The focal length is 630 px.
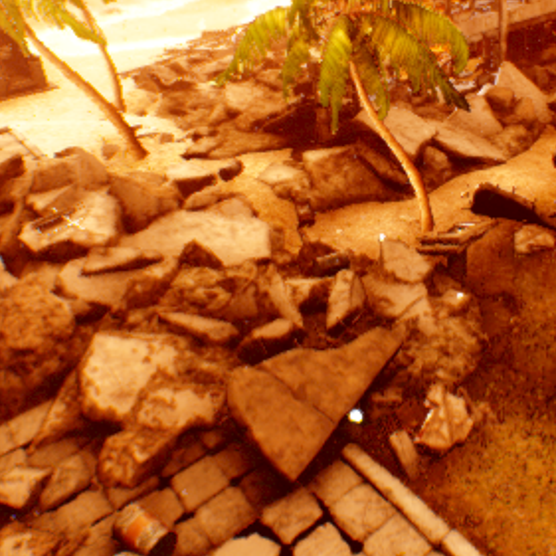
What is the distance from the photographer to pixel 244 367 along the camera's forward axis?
509 inches

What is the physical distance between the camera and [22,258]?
1769 cm

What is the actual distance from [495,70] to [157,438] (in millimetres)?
20934

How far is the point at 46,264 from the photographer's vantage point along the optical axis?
16.9 m

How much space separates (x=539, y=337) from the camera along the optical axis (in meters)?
14.7

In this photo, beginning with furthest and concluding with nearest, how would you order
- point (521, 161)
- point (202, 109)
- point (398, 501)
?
point (202, 109), point (521, 161), point (398, 501)

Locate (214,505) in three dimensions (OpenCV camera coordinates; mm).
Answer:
(-897, 3629, 12142)

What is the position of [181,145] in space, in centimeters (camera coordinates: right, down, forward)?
(-380, -552, 2627)

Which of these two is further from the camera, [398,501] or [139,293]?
[139,293]

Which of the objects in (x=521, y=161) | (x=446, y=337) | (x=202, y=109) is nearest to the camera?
(x=446, y=337)

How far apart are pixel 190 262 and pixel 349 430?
6549mm

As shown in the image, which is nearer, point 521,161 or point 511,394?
point 511,394

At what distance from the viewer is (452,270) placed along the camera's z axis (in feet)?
55.7

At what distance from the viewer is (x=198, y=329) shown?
1460 cm

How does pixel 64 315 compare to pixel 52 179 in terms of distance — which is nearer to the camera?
pixel 64 315

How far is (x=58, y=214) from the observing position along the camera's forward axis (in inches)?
710

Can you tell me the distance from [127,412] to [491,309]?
8643 mm

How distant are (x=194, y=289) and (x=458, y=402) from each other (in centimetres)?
674

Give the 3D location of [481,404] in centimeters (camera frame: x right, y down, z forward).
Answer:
(398, 237, 1249)

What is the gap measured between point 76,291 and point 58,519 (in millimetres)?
5176

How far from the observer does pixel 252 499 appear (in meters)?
12.1

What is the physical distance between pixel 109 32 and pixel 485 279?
2370 inches

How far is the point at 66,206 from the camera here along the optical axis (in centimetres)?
1881
